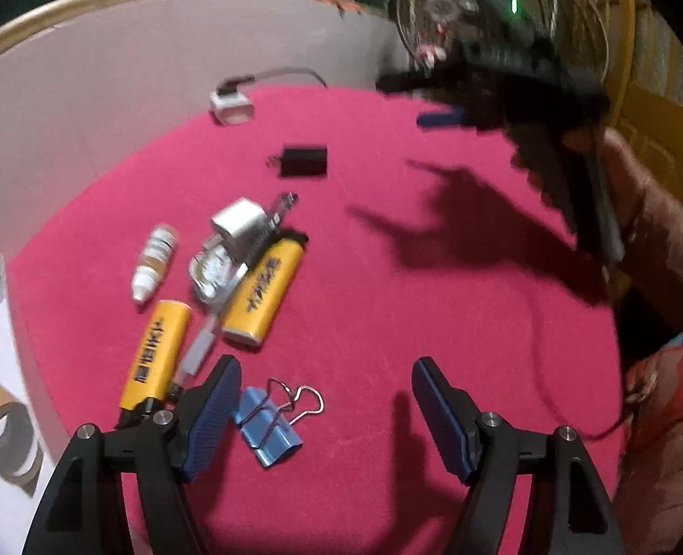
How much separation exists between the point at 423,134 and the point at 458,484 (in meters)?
0.385

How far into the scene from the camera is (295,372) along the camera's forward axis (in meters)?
0.135

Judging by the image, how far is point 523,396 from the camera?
12.9 centimetres

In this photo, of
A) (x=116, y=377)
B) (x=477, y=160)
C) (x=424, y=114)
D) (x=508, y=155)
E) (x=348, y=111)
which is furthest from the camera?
(x=348, y=111)

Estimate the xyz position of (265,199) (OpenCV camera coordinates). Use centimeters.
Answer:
(-6.2, -6.5, 22.8)

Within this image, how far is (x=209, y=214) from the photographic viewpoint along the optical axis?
21.3 centimetres

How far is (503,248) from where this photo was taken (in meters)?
0.206

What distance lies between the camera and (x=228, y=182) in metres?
0.247

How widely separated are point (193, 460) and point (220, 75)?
58.7 centimetres

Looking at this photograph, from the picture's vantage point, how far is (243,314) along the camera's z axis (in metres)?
0.141

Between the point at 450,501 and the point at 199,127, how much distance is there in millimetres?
497

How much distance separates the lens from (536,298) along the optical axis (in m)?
0.174

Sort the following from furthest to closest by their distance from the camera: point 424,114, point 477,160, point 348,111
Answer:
point 348,111
point 477,160
point 424,114

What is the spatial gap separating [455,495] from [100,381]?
7.79 inches

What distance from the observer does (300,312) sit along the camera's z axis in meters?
0.159

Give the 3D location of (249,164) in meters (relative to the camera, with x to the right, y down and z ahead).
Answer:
(-0.092, -0.117, 0.270)

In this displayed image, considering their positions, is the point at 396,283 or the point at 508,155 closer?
the point at 396,283

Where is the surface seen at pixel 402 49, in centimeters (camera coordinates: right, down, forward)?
(44.1, -156.1, 149.2)

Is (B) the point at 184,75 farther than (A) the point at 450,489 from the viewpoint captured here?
Yes

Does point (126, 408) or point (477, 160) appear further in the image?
point (477, 160)

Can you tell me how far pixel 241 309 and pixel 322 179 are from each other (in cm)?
15.6

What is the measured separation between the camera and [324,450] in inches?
4.38

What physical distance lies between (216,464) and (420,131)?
418mm
